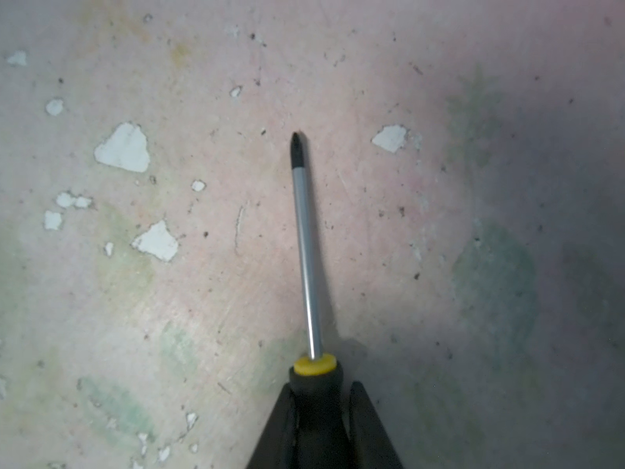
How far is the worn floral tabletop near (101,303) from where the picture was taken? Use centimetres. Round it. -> 10 centimetres
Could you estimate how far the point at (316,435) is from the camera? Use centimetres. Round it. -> 8 centimetres
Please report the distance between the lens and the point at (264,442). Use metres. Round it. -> 0.07 metres
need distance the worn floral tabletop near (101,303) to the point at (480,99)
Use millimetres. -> 156 millimetres
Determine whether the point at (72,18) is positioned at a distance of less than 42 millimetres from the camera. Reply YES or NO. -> NO
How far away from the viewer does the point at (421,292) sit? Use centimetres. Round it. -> 9 centimetres
